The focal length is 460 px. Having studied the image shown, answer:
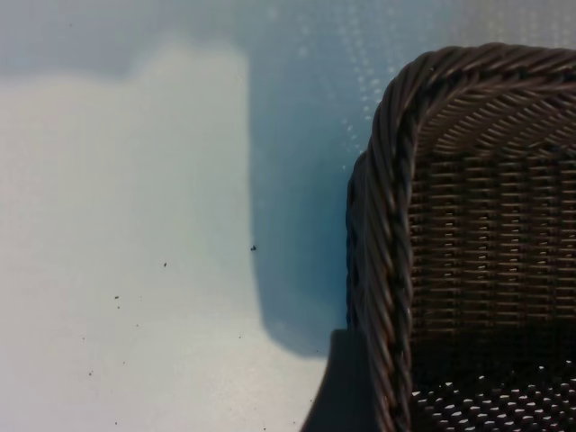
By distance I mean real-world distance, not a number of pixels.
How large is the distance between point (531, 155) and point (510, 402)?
0.394ft

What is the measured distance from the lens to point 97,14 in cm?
19.0

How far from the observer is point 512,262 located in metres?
0.229

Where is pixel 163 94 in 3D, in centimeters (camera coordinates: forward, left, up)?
(19.4, 5.4, 4.6)

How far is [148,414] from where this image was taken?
0.673 feet

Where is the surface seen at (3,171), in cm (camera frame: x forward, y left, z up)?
(18.3, 11.3, 1.3)

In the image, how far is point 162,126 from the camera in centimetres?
19.5

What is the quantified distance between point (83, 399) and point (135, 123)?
0.121 meters

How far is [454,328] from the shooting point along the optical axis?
0.223 meters

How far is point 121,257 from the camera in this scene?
0.197m

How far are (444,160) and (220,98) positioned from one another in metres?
0.104

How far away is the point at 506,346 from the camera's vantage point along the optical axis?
23.0 cm

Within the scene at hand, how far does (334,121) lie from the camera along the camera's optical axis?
21.4 cm

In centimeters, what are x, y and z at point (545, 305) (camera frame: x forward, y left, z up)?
(23.4, -12.6, -5.1)

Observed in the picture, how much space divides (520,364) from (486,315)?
0.105 ft

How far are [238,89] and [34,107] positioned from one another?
81 millimetres

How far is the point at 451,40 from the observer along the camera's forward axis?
229 mm

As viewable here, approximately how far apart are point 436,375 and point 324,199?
10.0 cm
